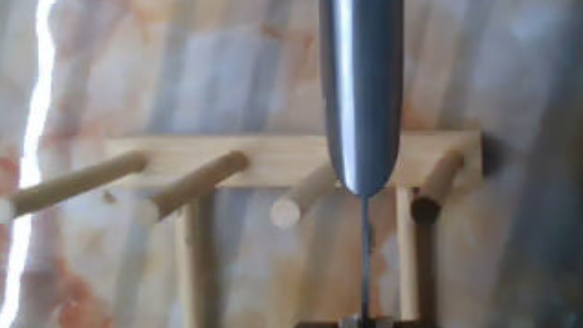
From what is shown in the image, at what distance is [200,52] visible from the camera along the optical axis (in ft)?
1.144

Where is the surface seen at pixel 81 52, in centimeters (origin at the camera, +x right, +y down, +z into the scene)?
(-8.9, -4.8, 36.2)

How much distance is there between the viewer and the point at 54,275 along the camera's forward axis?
38.8cm

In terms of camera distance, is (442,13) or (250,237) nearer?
(442,13)

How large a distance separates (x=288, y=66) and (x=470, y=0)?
0.079 meters

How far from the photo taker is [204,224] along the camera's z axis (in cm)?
36.5

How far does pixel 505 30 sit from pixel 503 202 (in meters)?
0.070

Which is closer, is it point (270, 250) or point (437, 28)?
point (437, 28)

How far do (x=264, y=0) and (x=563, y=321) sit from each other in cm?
17.9

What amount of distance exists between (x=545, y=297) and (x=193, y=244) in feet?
0.492

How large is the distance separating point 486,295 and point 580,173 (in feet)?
0.211

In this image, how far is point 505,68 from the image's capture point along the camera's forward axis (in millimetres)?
319

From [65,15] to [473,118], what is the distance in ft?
0.582

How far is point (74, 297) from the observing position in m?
0.387

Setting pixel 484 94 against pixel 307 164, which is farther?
pixel 307 164

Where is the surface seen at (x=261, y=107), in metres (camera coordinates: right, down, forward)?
(-0.013, -0.024, 0.347)

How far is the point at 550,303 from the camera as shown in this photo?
334mm

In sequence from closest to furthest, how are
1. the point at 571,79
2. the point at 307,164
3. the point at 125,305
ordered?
the point at 571,79
the point at 307,164
the point at 125,305

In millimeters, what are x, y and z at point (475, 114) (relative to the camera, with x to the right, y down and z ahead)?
(74, -20, 326)

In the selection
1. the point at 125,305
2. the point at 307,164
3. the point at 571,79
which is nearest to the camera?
the point at 571,79

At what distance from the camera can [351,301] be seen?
0.355 m

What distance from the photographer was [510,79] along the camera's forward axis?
32.0 centimetres

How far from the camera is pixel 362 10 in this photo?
0.149 metres
